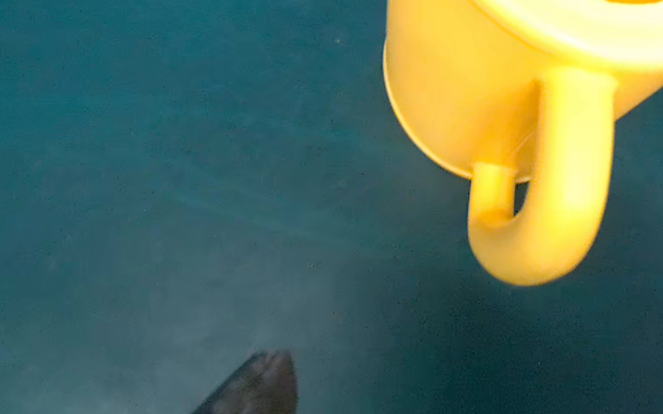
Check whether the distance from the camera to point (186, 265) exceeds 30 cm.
no
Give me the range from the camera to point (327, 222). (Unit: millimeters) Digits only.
206
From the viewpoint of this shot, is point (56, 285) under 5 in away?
no
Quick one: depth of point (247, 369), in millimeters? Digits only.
99
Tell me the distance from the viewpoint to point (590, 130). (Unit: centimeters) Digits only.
9.9
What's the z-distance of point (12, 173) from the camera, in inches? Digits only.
8.6
